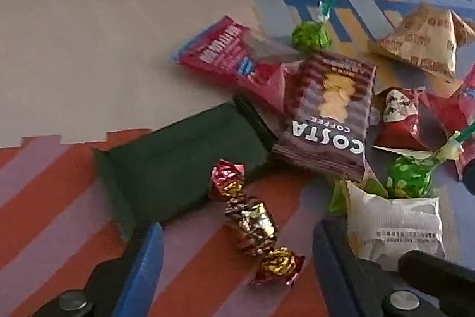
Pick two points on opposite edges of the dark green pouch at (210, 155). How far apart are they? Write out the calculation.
Physical span ≈ 8.7 cm
Edge pixels: (108, 196), (271, 132)
Span in pixels = √((271 − 108)² + (196 − 132)²) = 175 px
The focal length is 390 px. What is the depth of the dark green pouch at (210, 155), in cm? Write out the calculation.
Depth = focal length × physical span ÷ span in pixels = 390 × 8.7 ÷ 175 = 19.4 cm
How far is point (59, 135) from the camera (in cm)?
19.9
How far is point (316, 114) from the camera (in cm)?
19.8
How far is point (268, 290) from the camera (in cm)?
15.8
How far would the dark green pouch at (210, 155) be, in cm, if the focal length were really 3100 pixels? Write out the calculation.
Depth = focal length × physical span ÷ span in pixels = 3100 × 8.7 ÷ 175 = 154.1 cm
